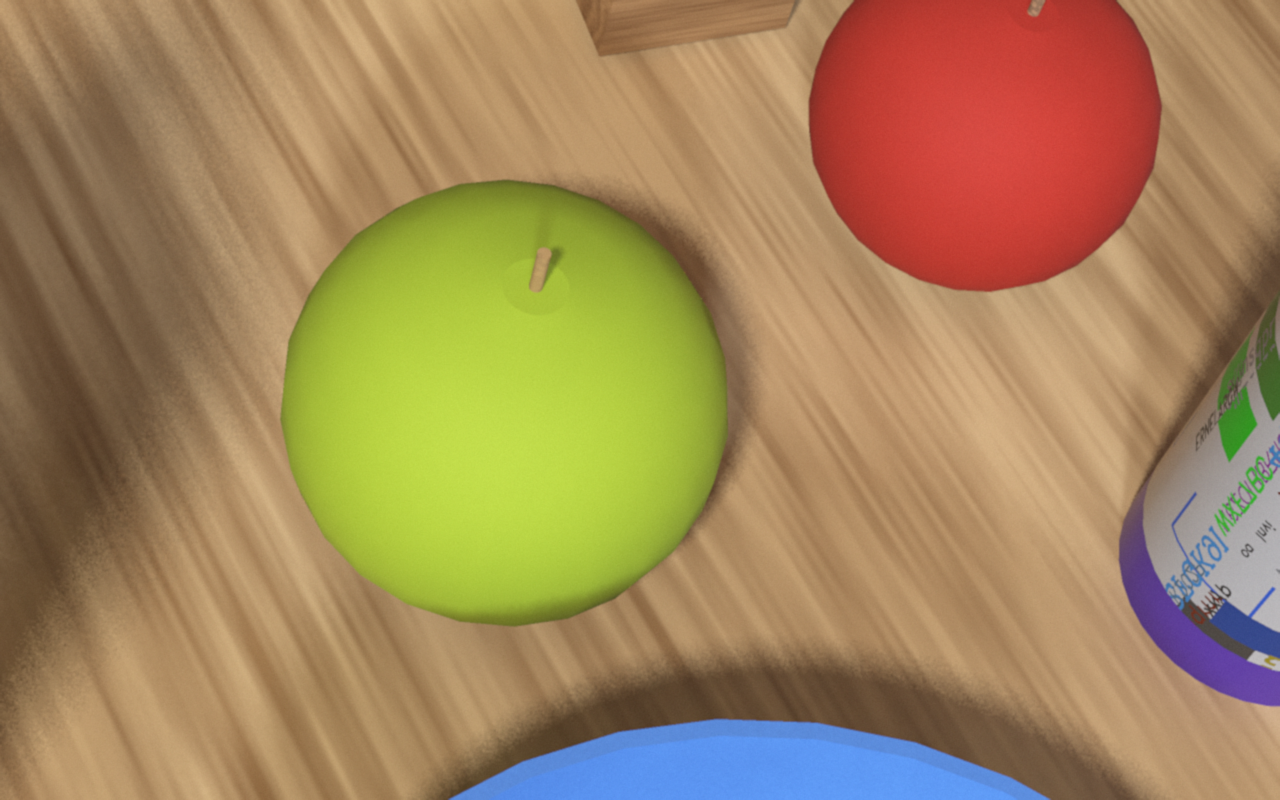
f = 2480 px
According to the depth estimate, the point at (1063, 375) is 54.4 cm from the camera.
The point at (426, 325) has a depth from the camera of 43.2 cm.
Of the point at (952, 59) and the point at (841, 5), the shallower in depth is the point at (952, 59).
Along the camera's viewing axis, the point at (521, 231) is 44.4 cm out.
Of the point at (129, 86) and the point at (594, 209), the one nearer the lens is the point at (594, 209).
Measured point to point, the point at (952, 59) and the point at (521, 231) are 10.8 cm apart.
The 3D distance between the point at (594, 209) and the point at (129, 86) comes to 13.7 cm.
